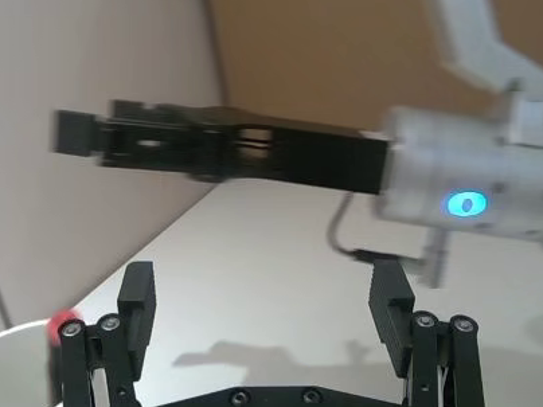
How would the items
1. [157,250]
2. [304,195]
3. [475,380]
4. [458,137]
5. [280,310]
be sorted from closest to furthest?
[475,380], [458,137], [280,310], [157,250], [304,195]

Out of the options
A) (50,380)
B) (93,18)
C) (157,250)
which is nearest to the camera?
(50,380)

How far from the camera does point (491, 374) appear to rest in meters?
0.384

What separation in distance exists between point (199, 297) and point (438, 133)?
1.073 feet

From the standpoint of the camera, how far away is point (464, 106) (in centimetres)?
69.0

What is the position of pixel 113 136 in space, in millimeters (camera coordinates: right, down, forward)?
(-67, -29, 220)

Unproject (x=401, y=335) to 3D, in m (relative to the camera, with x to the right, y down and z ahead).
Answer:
(0.037, 0.037, 0.154)

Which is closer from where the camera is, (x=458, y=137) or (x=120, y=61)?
(x=458, y=137)

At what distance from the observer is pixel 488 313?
44.8 cm

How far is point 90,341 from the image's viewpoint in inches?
5.91

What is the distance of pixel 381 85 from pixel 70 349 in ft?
2.084

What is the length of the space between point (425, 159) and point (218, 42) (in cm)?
59.1

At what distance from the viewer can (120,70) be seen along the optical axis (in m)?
0.598

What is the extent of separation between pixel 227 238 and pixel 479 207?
16.07 inches

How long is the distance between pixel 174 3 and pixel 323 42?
0.209m

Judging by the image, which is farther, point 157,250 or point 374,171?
point 157,250

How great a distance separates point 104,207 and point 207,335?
0.213 metres

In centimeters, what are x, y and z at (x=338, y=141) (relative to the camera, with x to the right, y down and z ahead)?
(3.0, -2.8, 24.2)

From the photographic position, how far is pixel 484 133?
0.802 ft

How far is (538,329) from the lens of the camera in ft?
1.385

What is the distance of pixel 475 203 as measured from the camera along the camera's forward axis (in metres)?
0.246

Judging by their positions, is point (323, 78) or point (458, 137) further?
point (323, 78)

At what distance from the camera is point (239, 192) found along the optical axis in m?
0.764
